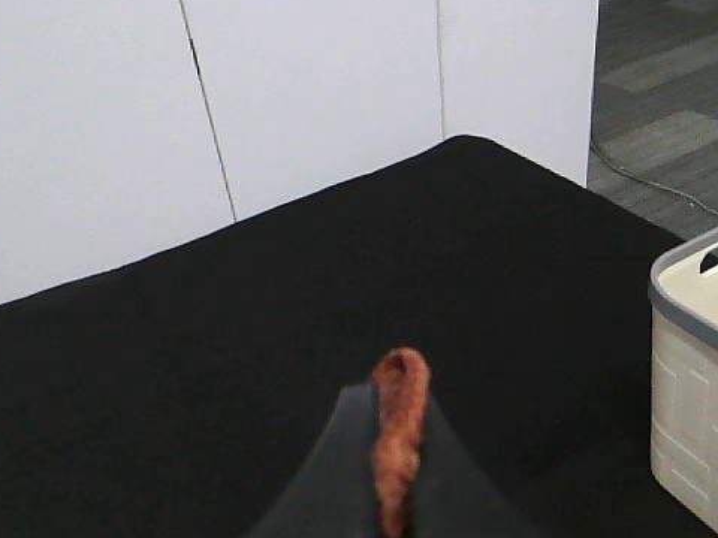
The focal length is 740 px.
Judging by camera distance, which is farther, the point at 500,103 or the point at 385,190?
the point at 500,103

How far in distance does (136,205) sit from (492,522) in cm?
102.3

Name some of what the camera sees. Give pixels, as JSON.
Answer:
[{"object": "towel", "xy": [400, 371]}]

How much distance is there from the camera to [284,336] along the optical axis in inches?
34.21

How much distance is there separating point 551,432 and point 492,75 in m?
0.752

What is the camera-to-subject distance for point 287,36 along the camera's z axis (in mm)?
1040

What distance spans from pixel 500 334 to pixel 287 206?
43.4 cm

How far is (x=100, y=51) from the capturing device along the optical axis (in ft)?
3.051

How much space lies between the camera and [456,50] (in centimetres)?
120.0

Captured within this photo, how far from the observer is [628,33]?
3420 millimetres

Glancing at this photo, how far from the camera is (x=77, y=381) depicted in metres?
0.853

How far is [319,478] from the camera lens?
88mm

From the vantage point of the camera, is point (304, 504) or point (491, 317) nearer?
point (304, 504)

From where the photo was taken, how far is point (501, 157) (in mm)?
1166

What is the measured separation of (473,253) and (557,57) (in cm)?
56.4

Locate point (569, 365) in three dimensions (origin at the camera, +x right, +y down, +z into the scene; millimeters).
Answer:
(220, 101, 770)

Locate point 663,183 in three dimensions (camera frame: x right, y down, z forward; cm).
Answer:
(97.1, -27.5, 232.8)
